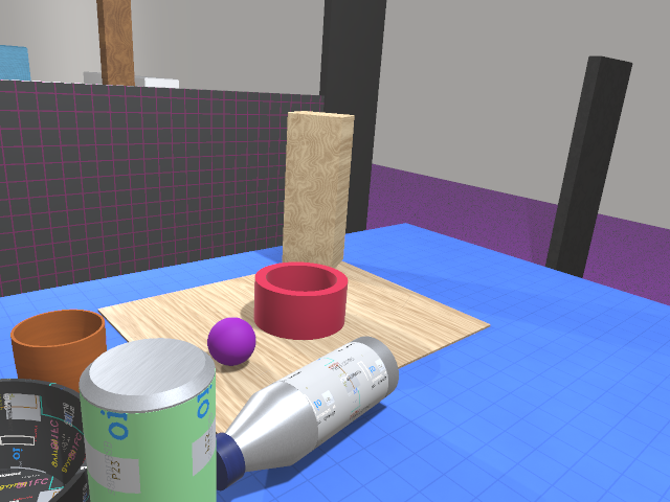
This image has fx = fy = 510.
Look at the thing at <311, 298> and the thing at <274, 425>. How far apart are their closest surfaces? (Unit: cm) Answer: 7.9 cm
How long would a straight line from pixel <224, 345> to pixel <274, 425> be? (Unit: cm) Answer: 13.5 cm
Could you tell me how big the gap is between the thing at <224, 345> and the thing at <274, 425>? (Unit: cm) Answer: 7.1 cm
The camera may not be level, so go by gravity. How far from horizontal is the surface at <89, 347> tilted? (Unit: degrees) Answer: 90 deg
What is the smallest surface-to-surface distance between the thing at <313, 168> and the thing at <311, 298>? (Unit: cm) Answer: 10.5 cm
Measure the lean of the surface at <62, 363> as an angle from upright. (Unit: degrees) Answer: 1 deg
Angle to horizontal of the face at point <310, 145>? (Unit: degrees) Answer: 90 deg
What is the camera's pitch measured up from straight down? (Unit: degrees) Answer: 72 deg
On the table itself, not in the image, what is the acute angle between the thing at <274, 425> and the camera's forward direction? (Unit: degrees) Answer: 39 deg
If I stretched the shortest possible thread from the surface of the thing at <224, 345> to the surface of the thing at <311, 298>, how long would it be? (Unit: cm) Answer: 4.3 cm
